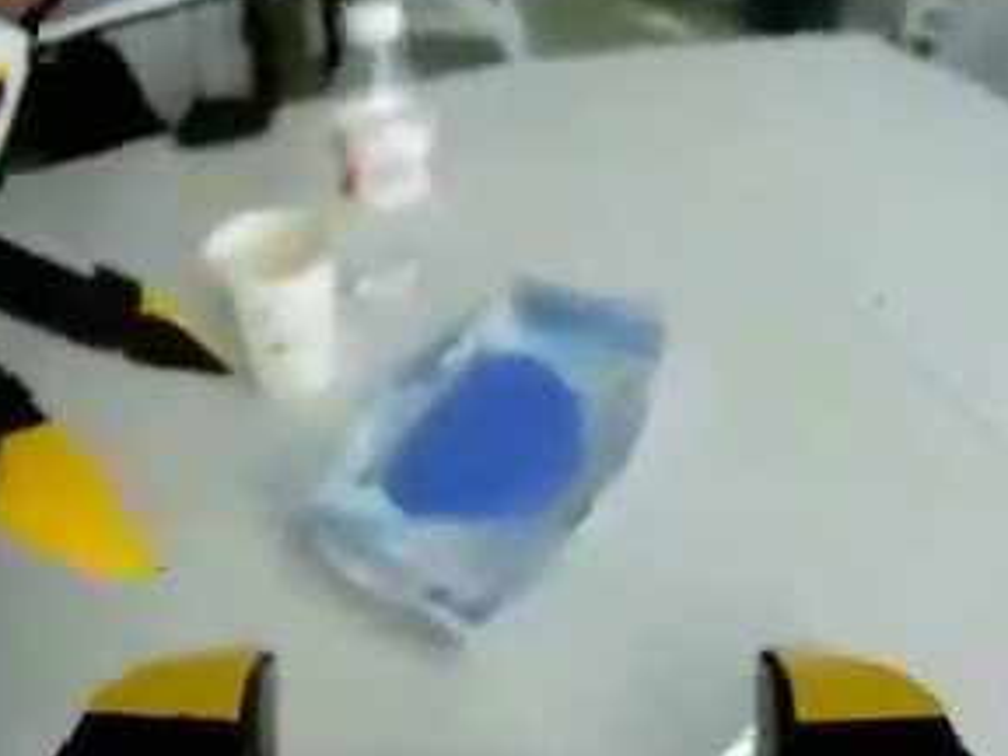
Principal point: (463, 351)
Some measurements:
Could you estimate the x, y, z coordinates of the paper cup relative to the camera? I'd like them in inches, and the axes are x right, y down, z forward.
[-4.8, -1.3, 14.9]
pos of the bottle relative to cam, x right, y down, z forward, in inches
[-2.5, -4.0, 15.2]
